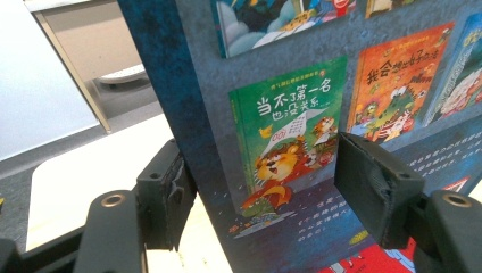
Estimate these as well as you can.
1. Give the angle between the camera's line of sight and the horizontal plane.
41 deg
